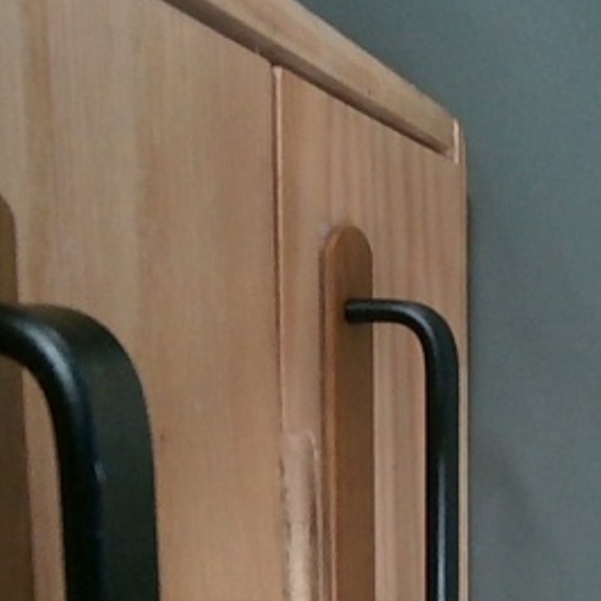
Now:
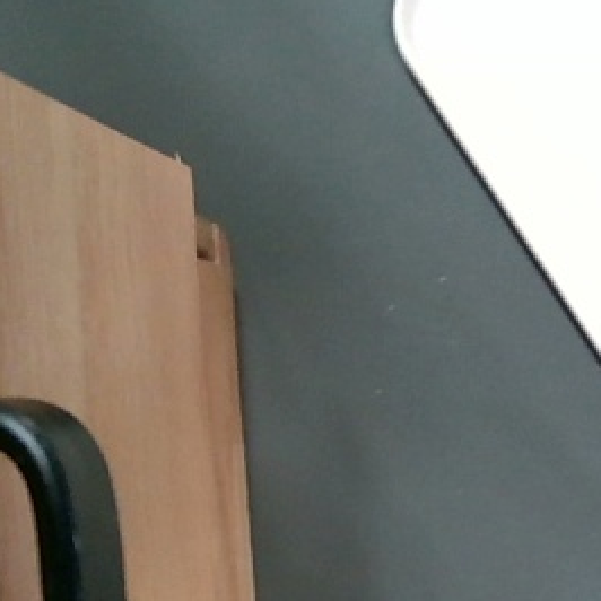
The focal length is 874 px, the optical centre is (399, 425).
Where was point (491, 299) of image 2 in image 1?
out of view
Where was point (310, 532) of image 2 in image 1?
[535, 468]
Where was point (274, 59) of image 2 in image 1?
out of view
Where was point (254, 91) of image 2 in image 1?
out of view
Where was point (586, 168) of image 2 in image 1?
out of view
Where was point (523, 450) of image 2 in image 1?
out of view
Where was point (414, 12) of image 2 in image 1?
out of view
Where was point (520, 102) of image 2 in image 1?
out of view
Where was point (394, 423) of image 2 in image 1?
out of view
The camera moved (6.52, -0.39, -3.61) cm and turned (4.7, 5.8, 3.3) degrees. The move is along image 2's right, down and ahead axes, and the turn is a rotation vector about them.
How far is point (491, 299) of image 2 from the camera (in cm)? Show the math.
Match in image 1: out of view, so can't triangulate
Estimated depth: about 38.7 cm
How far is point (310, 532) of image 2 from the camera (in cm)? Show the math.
Match in image 1: (535, 468)
Lens distortion: small
With the camera's turn undone = (535, 468) rotated by (-4.7, -5.8, -3.3) degrees = (450, 534)
Shift in x = 450 - 310 = 140 px
Pixels from centre = 450 - 399 = 51 px
Depth = (focal length * move right - pixels from centre * move ahead) / shift = (874 * 6.52 - 51 * (-3.61)) / 140 = (5698.48 - (-184.11)) / 140 = 5882.59 / 140 = 42.0 cm
